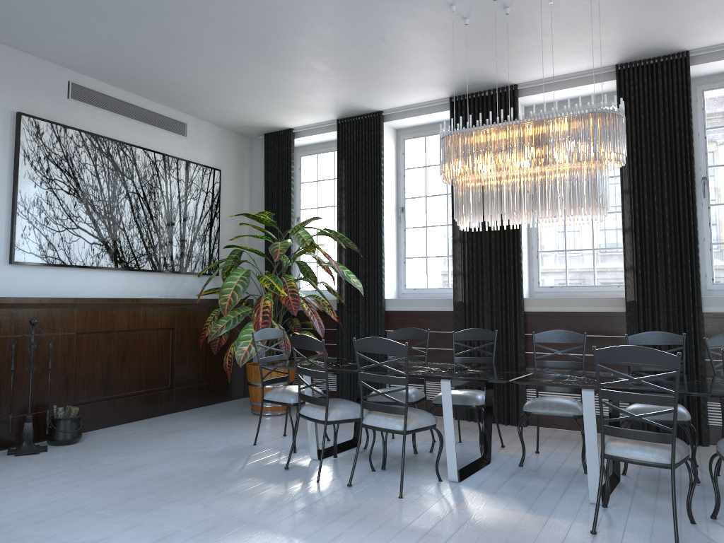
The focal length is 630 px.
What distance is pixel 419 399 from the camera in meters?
5.03

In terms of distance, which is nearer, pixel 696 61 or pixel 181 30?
pixel 181 30

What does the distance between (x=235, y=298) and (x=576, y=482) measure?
351cm

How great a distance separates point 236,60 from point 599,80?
3335 mm

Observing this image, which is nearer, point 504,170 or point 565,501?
point 565,501

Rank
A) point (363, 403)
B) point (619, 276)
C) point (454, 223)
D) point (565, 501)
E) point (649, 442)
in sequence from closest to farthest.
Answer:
1. point (649, 442)
2. point (565, 501)
3. point (363, 403)
4. point (619, 276)
5. point (454, 223)

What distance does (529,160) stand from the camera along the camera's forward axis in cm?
409

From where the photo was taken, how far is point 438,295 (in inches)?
273

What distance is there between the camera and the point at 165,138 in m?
6.80

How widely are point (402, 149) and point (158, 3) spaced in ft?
11.4

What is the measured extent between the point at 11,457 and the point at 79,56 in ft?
10.9

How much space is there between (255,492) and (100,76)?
164 inches

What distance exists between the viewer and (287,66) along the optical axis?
5697 mm

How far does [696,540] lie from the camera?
3.08 metres

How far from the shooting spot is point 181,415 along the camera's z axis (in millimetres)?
6558

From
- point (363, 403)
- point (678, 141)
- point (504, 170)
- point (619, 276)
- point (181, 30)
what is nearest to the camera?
point (363, 403)

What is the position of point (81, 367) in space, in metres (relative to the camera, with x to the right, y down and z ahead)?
(-2.57, 1.11, 5.74)

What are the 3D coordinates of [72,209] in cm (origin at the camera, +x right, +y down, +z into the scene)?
(-262, -33, 568)

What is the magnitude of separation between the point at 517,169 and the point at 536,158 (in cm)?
14

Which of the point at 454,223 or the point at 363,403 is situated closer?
the point at 363,403

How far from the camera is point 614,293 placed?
5930 mm

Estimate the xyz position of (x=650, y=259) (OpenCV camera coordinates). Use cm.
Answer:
(250, 12, 542)

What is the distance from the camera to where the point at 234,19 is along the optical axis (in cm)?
474
